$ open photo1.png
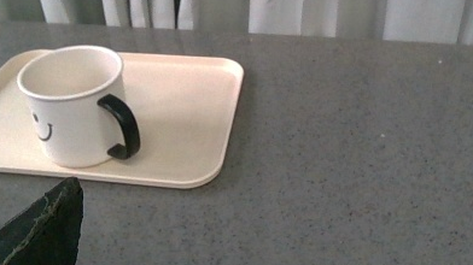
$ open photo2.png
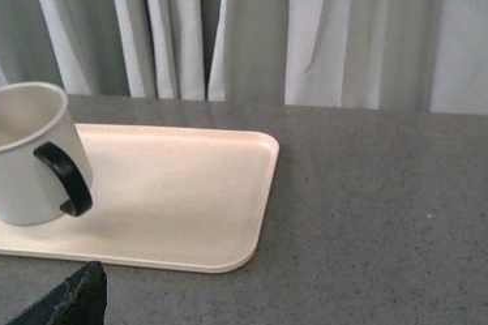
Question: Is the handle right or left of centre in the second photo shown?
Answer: left

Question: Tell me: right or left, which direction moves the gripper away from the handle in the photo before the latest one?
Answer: right

